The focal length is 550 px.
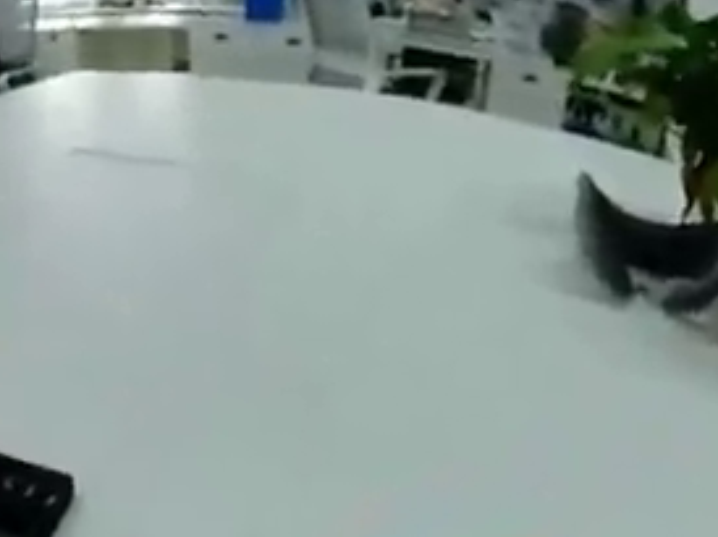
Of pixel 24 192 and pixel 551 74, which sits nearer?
pixel 24 192

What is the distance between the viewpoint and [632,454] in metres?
0.299

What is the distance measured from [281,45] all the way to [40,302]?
2557 mm

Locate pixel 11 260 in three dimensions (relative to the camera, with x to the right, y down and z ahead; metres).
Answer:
(-0.281, -0.009, 0.387)

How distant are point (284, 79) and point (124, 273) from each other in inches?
98.36

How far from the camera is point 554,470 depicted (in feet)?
0.928

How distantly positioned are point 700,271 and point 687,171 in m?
0.106

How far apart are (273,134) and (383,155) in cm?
16.0

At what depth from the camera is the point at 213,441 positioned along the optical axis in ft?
0.878

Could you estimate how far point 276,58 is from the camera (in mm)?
2650

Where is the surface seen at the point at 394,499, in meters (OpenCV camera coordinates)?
(0.021, 0.111, 0.253)

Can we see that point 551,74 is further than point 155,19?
No

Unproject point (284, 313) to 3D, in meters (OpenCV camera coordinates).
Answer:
(-0.051, 0.031, 0.378)

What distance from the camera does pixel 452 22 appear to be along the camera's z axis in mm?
3114

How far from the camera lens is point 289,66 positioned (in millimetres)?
2649

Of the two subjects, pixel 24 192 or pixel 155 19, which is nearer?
pixel 24 192

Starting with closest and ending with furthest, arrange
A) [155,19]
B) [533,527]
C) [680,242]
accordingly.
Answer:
[533,527], [680,242], [155,19]

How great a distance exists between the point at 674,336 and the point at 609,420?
157mm

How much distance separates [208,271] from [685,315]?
1.425 feet

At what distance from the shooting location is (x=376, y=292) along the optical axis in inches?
16.51

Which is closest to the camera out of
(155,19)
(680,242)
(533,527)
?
(533,527)

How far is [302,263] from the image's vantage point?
0.442 meters

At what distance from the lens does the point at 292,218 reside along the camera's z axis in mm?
513
